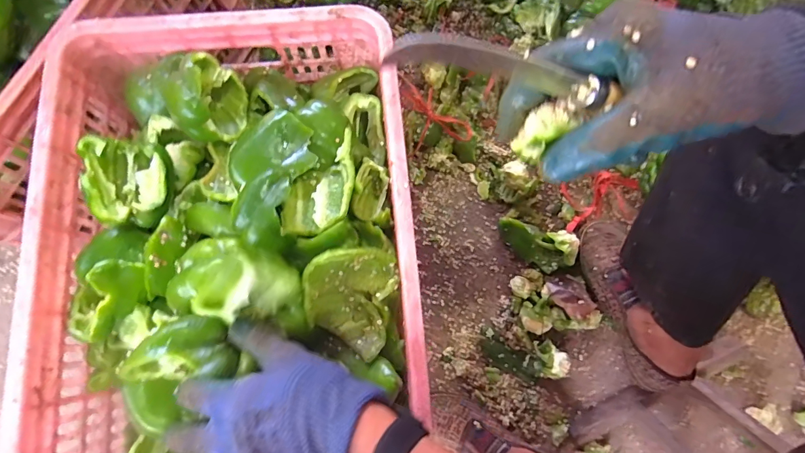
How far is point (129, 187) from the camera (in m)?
0.384
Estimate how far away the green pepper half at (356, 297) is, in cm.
39.7
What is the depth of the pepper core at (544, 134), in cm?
23.8
